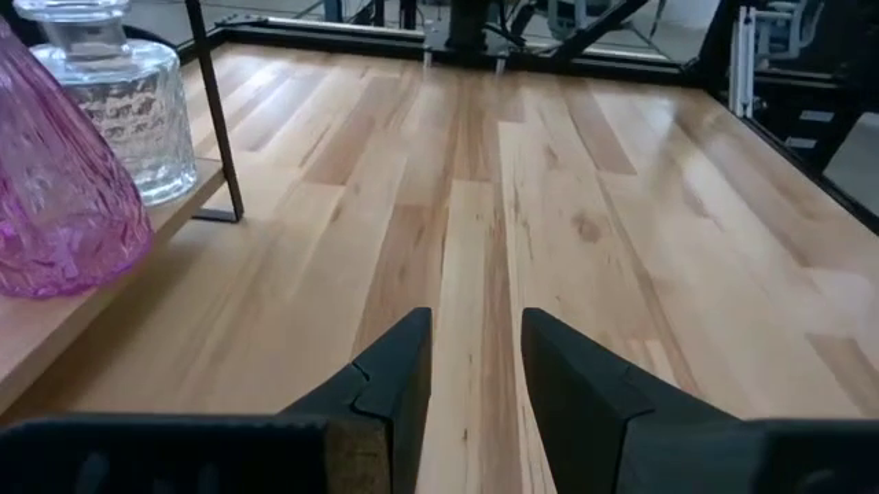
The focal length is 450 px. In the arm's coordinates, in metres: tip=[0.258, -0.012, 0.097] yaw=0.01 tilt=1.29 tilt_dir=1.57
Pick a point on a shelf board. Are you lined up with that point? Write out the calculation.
Shelf board: pixel (41, 323)
Where the gripper would land if it went straight down: below the image
Gap right in the image: about -0.173 m
Gap up in the image: about 0.051 m
Image right, in the arm's axes = (cos(yaw), sin(yaw)) = (cos(0.01), sin(0.01)) = (1.000, 0.010)
Image up, in the arm's axes = (-sin(yaw), cos(yaw)) = (-0.010, 1.000)
Move = gap right * image right + gap up * image up = -0.173 * (1.000, 0.010) + 0.051 * (-0.010, 1.000) = (-0.174, 0.049) m
New position = tip + move = (0.258, -0.012) + (-0.174, 0.049) = (0.084, 0.037) m
Distance to move = sqrt((-0.174)^2 + 0.049^2) = 0.181 m
Lined up (within 0.02 m)? 0.181 >= 0.02, so no
